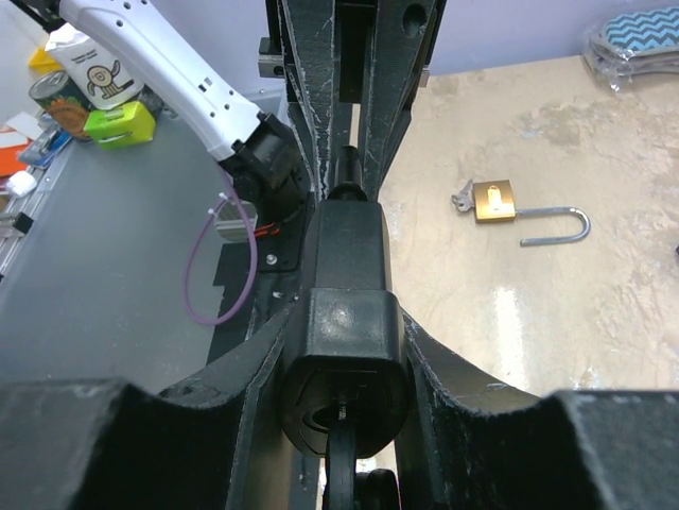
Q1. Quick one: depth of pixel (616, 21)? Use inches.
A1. 22.3 in

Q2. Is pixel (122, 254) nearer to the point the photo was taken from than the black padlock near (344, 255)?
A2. nope

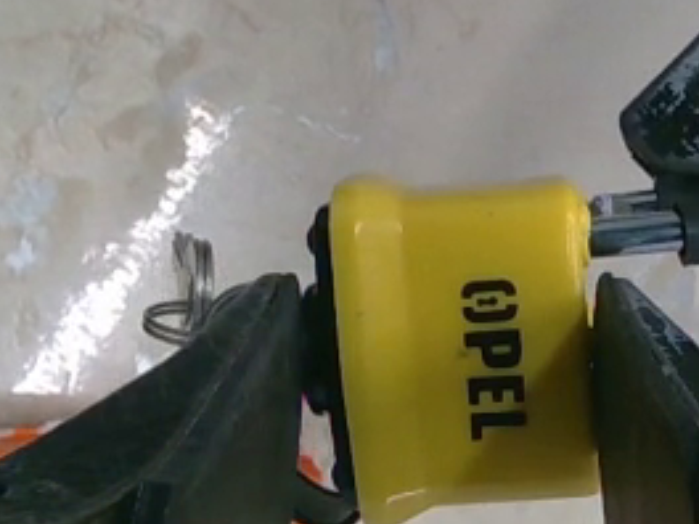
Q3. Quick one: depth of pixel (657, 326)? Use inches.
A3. 4.6 in

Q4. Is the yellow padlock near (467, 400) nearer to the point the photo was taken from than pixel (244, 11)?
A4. yep

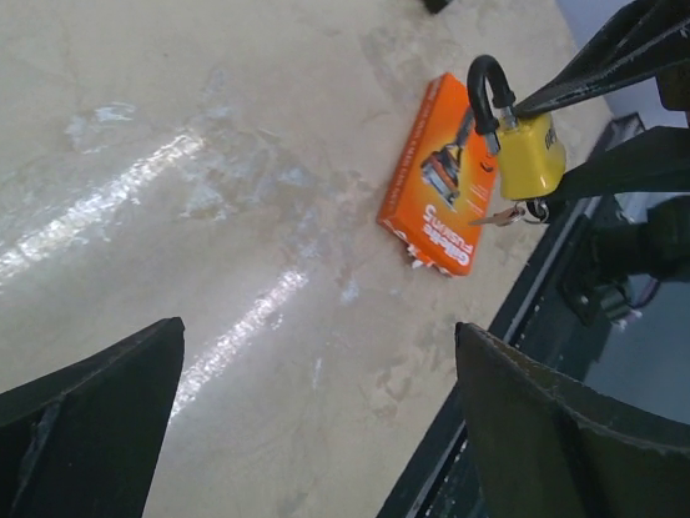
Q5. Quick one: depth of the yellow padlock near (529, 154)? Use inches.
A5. 9.1 in

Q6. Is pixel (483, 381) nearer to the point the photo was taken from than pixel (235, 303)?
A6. yep

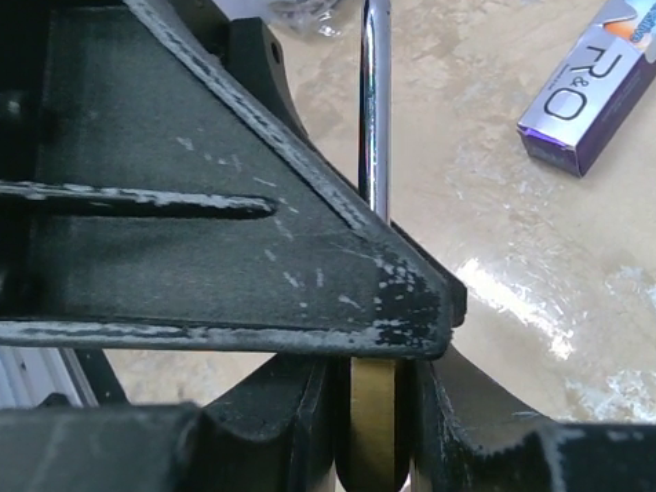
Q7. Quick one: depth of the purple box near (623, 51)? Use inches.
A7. 13.6 in

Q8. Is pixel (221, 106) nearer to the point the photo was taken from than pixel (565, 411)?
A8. yep

